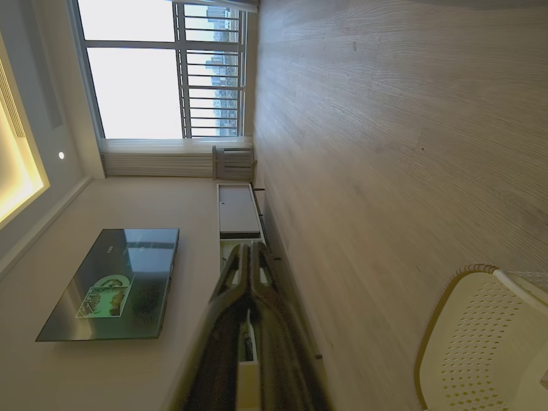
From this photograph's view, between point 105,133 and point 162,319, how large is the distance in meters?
3.66

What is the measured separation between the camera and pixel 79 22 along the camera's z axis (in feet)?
11.61

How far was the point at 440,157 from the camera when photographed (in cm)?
66.0

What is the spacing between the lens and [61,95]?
11.927 feet

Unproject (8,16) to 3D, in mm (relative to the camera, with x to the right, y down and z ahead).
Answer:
(-2959, -2132, 2776)

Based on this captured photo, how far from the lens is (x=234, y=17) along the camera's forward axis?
3.54 m

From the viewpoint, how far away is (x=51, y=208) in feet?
10.71

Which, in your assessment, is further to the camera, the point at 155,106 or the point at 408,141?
the point at 155,106

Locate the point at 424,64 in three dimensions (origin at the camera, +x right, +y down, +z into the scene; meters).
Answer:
(0.355, -0.335, 0.697)

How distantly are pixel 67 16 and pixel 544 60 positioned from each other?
469.2 centimetres

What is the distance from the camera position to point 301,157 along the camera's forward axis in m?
1.72

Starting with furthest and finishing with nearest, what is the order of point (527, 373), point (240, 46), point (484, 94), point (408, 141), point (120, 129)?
point (120, 129) → point (240, 46) → point (408, 141) → point (484, 94) → point (527, 373)

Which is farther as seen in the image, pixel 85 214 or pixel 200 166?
pixel 200 166

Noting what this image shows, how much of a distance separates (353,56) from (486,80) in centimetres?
59.3

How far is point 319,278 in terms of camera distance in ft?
4.76

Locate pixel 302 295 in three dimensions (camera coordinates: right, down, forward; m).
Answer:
(0.172, 0.551, 1.745)

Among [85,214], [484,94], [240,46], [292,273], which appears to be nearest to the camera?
[484,94]

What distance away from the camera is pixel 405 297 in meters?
0.80

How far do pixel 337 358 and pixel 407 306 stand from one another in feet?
2.05

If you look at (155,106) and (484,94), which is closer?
(484,94)

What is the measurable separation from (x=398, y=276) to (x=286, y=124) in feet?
4.83

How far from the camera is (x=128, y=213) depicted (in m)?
3.01

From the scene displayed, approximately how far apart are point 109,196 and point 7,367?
7.189 feet
